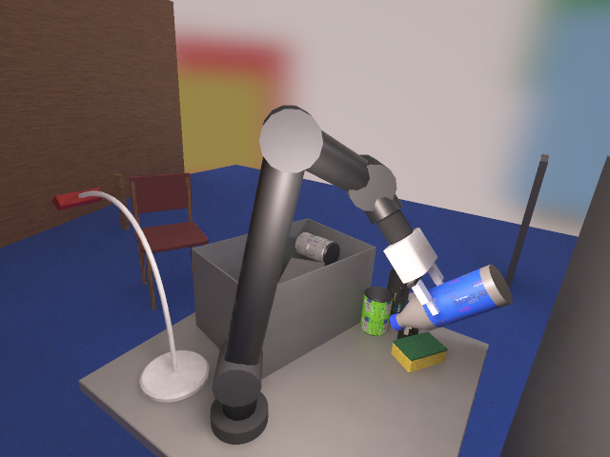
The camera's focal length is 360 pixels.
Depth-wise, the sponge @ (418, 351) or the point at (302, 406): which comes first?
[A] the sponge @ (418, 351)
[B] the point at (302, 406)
B
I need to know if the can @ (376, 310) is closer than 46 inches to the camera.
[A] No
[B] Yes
B
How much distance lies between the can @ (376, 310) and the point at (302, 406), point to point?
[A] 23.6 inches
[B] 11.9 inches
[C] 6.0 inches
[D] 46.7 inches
B
